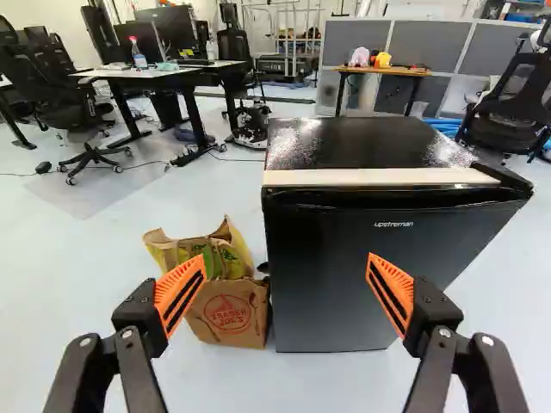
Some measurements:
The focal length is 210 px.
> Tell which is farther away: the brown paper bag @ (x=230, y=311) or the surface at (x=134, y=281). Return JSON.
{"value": "surface at (x=134, y=281)"}
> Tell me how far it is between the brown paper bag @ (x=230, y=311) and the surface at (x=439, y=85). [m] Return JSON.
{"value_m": 3.387}
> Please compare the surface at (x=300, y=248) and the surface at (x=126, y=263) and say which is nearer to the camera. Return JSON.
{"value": "surface at (x=300, y=248)"}
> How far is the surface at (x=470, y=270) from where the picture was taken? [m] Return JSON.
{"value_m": 1.116}
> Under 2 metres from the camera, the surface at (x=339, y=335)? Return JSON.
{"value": true}
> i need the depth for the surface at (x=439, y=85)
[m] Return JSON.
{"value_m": 2.514}
